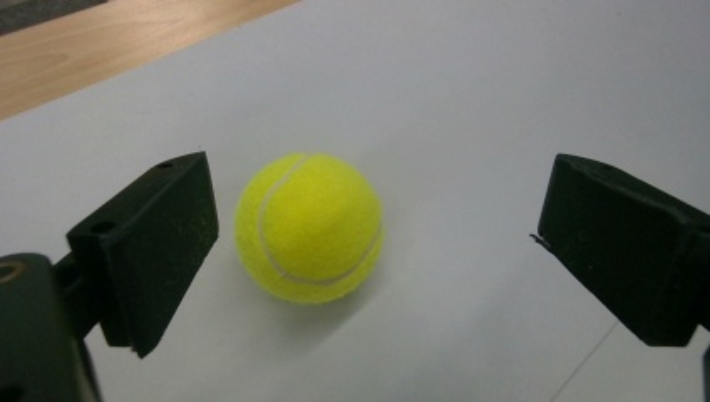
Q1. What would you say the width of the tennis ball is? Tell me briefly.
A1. Probably around 2.4in.

